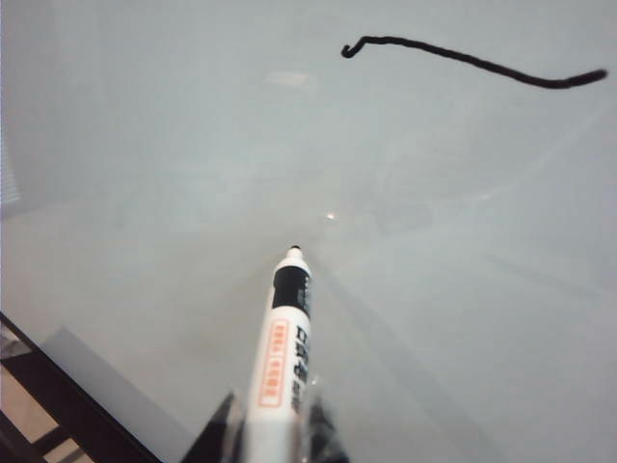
Q: What's the depth to the spot at pixel (51, 385) (cm)? Tell me briefly.
A: 49.1cm.
Q: Which one is closer up, the spot at pixel (70, 447) or the spot at pixel (408, 24)? Answer in a sentence.
A: The spot at pixel (408, 24) is closer.
Q: Determine the distance from the spot at pixel (51, 385) to the spot at pixel (28, 367). Measure in cm. Tell me briefly.
A: About 4.6cm, straight-line.
Q: Report the depth value at the spot at pixel (28, 367). Measure in cm. Tell me briefly.
A: Around 51.1cm.
Q: What depth would a depth sensor at the camera report for the spot at pixel (386, 68) (cm)? Tell me briefly.
A: 16.2cm.
